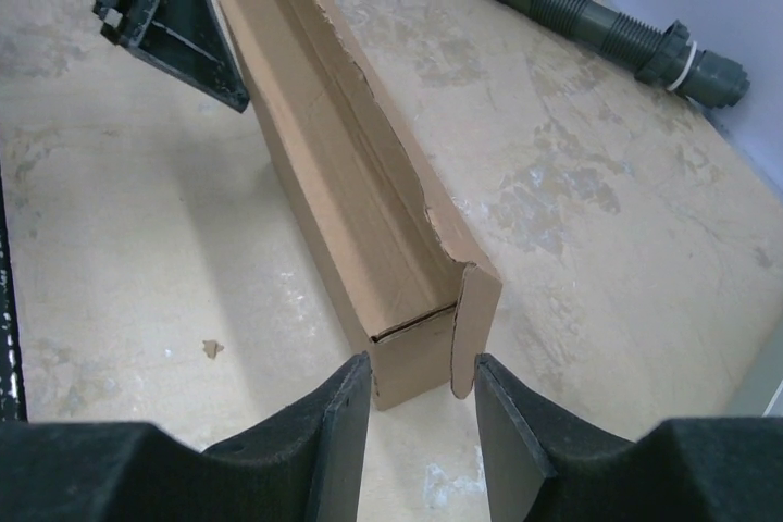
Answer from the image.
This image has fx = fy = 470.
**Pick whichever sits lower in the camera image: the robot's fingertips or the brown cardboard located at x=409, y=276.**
The robot's fingertips.

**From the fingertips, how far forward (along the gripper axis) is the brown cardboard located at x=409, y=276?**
5.9 centimeters.

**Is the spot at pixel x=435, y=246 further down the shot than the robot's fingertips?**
No.

